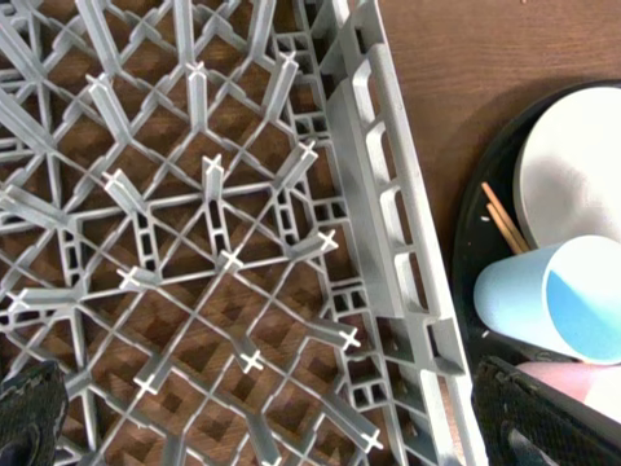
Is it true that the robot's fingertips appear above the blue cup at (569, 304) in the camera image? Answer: no
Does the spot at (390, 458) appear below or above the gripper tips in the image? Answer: below
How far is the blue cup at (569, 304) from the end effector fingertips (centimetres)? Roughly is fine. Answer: approximately 29 centimetres
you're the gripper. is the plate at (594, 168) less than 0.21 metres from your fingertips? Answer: no
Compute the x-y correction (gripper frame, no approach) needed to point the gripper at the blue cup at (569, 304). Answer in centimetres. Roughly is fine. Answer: 21 centimetres right / 10 centimetres down
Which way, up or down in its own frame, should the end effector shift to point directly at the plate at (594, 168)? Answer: down
